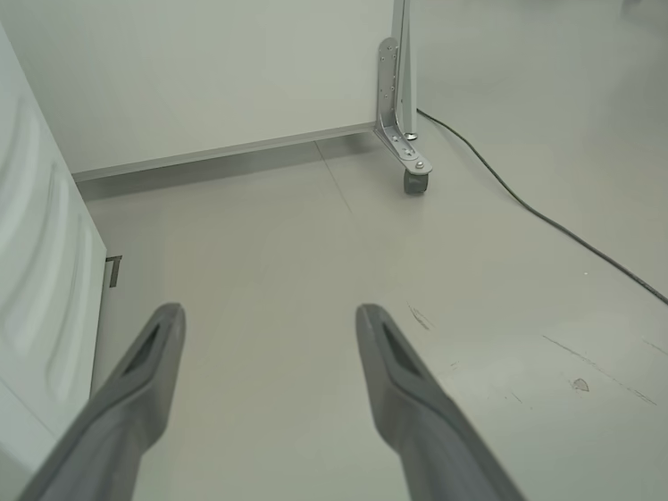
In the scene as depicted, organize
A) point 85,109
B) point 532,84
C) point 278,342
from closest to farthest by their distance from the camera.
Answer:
point 278,342
point 85,109
point 532,84

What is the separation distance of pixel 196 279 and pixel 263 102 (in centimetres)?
38.5

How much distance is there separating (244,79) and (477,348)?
2.062ft

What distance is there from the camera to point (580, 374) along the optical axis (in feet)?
2.012

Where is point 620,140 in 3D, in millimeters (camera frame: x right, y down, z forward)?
(619, -235, 1101)

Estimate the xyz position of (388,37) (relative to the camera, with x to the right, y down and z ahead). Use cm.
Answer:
(9.7, -39.7, 90.6)

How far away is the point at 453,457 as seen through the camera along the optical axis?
0.069m

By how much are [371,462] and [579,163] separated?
0.807m

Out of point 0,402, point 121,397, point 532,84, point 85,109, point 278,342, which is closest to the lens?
point 121,397

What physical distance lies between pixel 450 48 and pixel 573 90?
498mm

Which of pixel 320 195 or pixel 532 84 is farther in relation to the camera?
pixel 532 84

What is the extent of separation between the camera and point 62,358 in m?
0.465

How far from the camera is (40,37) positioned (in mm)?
698

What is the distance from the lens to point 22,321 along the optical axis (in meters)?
0.395

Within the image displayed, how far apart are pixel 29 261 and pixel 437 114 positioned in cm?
106.2

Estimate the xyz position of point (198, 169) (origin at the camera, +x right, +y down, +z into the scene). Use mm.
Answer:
(-319, -195, 1029)

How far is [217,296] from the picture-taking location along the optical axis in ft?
2.323

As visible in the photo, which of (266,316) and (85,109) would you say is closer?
(266,316)

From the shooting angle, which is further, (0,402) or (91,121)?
(91,121)

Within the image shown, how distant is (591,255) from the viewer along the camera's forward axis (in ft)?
2.614

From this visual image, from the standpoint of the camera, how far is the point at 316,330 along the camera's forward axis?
65.9 cm

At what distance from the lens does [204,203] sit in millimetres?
922

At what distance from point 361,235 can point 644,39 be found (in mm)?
1399
